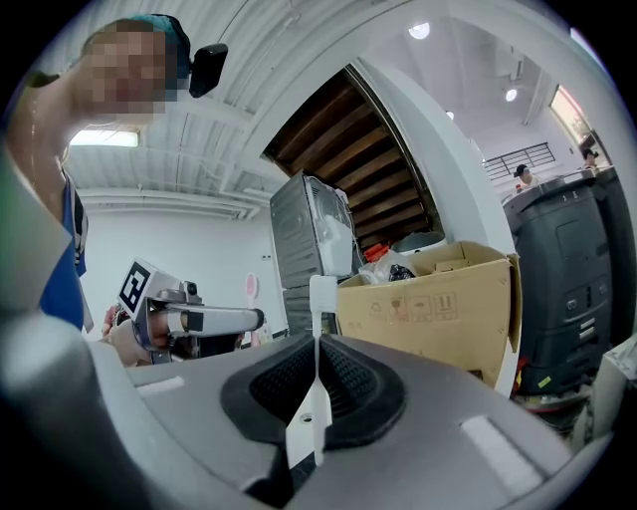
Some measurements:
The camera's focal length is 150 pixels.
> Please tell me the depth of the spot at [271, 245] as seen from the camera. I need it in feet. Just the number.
9.4
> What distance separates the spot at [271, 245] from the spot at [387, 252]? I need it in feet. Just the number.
8.4
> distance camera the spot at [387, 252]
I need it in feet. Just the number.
2.2
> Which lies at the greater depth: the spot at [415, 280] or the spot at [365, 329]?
spot at [365, 329]
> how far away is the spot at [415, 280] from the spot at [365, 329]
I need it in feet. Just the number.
0.7
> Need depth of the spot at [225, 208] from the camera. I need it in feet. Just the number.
7.1
